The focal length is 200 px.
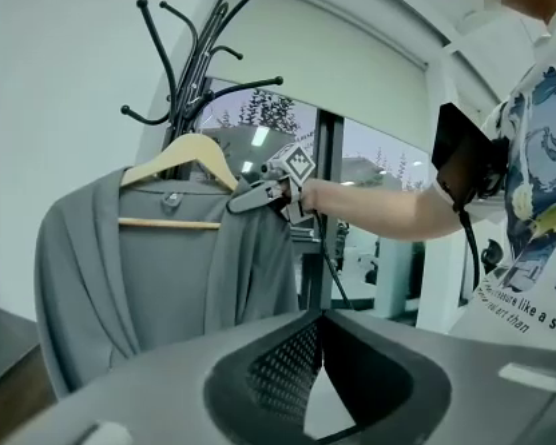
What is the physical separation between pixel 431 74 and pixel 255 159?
149.1cm

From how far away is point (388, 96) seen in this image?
3.184ft

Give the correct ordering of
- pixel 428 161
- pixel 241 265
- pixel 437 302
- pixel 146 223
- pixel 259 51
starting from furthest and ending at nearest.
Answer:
pixel 428 161 → pixel 437 302 → pixel 259 51 → pixel 241 265 → pixel 146 223

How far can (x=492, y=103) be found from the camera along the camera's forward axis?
45.78 inches

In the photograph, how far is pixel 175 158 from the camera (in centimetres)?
32.9

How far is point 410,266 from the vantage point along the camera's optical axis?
132.4cm

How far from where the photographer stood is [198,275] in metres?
0.367

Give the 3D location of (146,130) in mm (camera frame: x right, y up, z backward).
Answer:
(-432, 284, -580)

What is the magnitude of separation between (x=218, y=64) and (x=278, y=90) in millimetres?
286

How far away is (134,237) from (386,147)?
1294mm

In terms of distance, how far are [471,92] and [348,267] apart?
2.019 meters

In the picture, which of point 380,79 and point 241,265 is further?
point 380,79

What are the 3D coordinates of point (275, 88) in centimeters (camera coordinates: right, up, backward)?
(-3.0, 59.3, -80.6)

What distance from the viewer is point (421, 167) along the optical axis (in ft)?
3.794

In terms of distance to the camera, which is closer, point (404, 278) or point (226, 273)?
point (226, 273)

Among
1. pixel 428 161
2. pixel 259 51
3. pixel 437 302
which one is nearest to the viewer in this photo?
pixel 259 51

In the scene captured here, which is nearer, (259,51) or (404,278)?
(259,51)

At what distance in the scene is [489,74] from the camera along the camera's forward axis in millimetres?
914

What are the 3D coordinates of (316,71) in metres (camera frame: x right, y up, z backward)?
(0.160, 0.757, -0.849)

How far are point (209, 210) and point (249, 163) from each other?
22.21 inches

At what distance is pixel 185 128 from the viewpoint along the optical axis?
37.7 centimetres

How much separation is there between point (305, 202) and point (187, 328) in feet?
1.137

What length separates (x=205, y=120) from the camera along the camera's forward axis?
830mm
